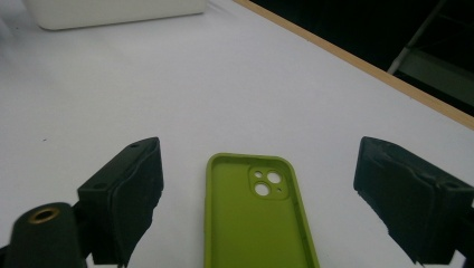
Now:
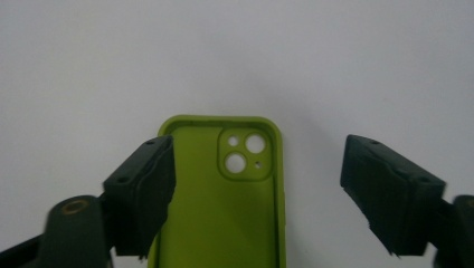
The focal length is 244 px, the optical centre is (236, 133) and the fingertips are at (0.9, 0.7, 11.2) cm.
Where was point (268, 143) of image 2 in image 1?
[284, 177]
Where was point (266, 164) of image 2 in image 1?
[285, 189]
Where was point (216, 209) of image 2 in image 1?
[253, 220]
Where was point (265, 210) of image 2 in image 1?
[290, 222]
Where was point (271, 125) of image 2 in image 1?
[286, 163]
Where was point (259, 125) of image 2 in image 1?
[277, 163]
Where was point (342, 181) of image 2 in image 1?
[356, 184]
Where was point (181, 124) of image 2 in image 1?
[220, 161]
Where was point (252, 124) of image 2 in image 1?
[271, 163]
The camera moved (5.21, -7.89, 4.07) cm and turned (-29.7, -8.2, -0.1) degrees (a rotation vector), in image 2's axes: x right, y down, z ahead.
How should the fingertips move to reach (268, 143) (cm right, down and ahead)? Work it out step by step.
In image 1: (284, 177)
Lens distortion: small
Without the rotation = (284, 177) rotated by (29.7, 8.2, 0.1) degrees = (325, 46)
Parallax in y = 46 − 143 = -97 px
Pixels from centre = 46 − 133 = -87 px
Depth = (focal length × move down − pixels from centre × move ahead) ÷ parallax = (244 × (-7.89) − (-87) × 4.07) ÷ (-97) = (-1925.16 − (-354.09)) ÷ (-97) = -1571.07 ÷ (-97) = 16.2 cm
Right of the camera = (x − centre x) × depth ÷ focal length = (268 − 236) × 16.2 ÷ 244 = 2.1 cm
Down from the camera = (y − centre y) × depth ÷ focal length = (143 − 133) × 16.2 ÷ 244 = 0.7 cm
From the fingertips = (right, down, depth) − fingertips = (2.1, 0.7, 16.2) − (0.9, 0.7, 11.2) = (1.2, 0.0, 5.0) cm
Between the fingers? no
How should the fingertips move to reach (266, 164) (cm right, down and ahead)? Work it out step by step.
In image 1: (285, 189)
Lens distortion: small
Without the rotation = (285, 189) rotated by (29.7, 8.2, 0.1) degrees = (325, 59)
Parallax in y = 59 − 164 = -105 px
Pixels from centre = 59 − 133 = -74 px
Depth = (focal length × move down − pixels from centre × move ahead) ÷ parallax = (244 × (-7.89) − (-74) × 4.07) ÷ (-105) = (-1925.16 − (-301.18)) ÷ (-105) = -1623.98 ÷ (-105) = 15.5 cm
Right of the camera = (x − centre x) × depth ÷ focal length = (266 − 236) × 15.5 ÷ 244 = 1.9 cm
Down from the camera = (y − centre y) × depth ÷ focal length = (164 − 133) × 15.5 ÷ 244 = 2.0 cm
From the fingertips = (right, down, depth) − fingertips = (1.9, 2.0, 15.5) − (0.9, 0.7, 11.2) = (1.0, 1.3, 4.3) cm
Between the fingers? no
